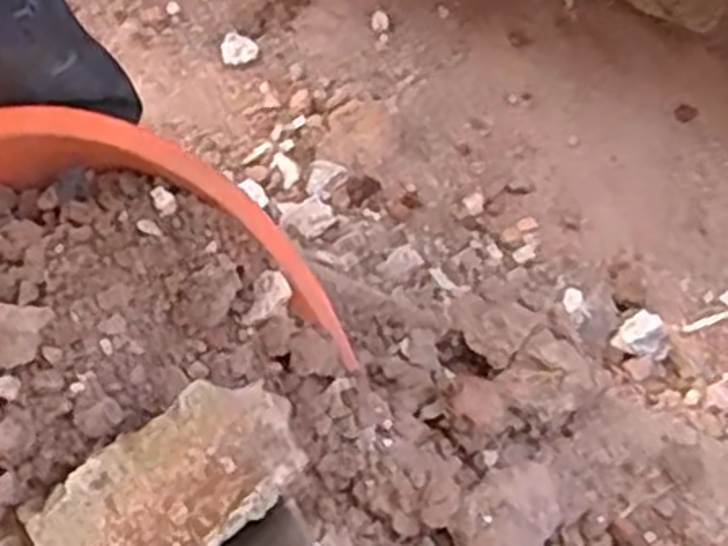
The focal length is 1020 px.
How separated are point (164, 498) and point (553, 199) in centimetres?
61.3

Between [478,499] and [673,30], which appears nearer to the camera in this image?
[478,499]

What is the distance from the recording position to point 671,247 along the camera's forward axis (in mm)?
1103

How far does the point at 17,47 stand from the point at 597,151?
646 millimetres

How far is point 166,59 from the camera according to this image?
3.718 ft

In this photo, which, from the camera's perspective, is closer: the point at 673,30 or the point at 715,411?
the point at 715,411

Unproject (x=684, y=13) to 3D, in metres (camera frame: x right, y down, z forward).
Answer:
(0.353, -0.285, 1.182)

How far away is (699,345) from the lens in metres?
1.058

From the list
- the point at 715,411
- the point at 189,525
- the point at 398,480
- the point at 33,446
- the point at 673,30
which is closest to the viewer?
the point at 189,525

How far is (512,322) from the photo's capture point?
2.740 ft

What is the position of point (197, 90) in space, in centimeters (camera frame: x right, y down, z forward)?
(-18.4, -20.0, 112.6)

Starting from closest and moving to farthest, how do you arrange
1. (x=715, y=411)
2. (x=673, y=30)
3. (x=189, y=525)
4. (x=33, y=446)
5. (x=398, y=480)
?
(x=189, y=525) < (x=33, y=446) < (x=398, y=480) < (x=715, y=411) < (x=673, y=30)

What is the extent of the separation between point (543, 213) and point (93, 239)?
521 mm

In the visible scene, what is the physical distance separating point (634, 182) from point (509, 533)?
491 mm

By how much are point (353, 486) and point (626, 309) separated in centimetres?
40.1

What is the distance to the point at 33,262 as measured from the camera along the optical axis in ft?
2.500

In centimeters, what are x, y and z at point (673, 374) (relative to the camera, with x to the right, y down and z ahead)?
(30.5, 10.2, 103.2)

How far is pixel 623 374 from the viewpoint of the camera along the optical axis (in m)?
1.016

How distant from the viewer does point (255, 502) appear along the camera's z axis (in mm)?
649

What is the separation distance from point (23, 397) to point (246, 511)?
193 mm

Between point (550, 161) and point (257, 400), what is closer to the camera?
point (257, 400)

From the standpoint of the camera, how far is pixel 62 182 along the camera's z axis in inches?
31.46

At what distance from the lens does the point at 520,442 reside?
87.3 cm
